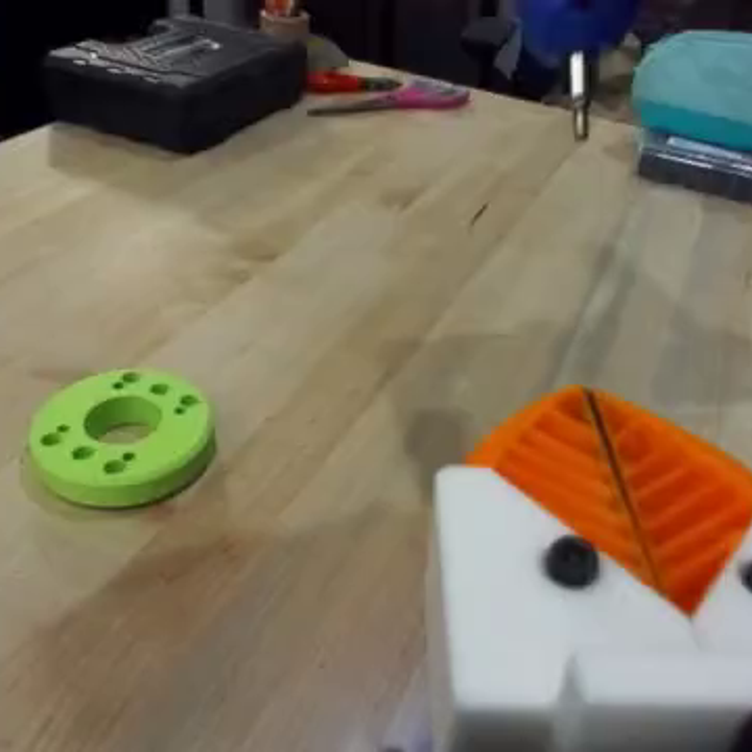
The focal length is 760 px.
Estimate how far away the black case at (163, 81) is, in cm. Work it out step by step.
True span ≈ 24.1 cm
Opposite edges: (43, 59), (290, 104)
Span in the image = sqrt((290 - 43)^2 + (104 - 59)^2) = 251 px
Depth = focal length * true span / span in the image = 760 * 24.1 / 251 = 73.0 cm
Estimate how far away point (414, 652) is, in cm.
32.1
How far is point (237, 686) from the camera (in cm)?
30.2
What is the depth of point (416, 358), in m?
0.489
